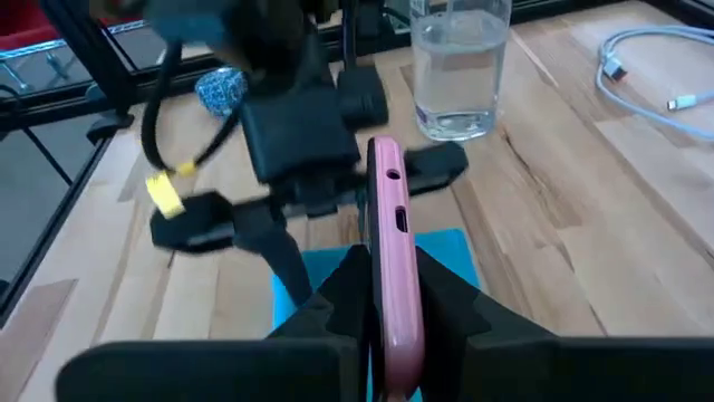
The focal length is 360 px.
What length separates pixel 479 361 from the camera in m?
0.05

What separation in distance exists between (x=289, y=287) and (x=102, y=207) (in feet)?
0.93

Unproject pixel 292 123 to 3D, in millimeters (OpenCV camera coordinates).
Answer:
(-29, -35, 163)

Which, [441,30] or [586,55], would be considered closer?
[441,30]

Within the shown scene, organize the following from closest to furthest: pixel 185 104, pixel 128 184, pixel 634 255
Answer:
pixel 634 255 < pixel 128 184 < pixel 185 104

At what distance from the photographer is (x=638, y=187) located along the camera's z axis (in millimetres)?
285

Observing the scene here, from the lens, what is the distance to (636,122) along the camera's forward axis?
0.33 metres

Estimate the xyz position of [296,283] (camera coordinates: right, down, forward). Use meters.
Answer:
(-0.035, 0.046, 0.206)

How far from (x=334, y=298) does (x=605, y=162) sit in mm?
325

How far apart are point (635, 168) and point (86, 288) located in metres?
0.47

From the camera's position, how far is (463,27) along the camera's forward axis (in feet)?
0.93

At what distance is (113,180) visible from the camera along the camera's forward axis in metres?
0.40

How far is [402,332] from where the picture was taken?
0.07 m

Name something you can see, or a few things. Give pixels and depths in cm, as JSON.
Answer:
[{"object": "pink-edged phone", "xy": [389, 223], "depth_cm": 8.7}]

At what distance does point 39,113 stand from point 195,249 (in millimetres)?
508

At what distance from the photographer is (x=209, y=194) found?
202mm

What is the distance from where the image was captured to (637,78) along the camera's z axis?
0.37m

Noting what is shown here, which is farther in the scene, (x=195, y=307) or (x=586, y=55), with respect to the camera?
(x=586, y=55)
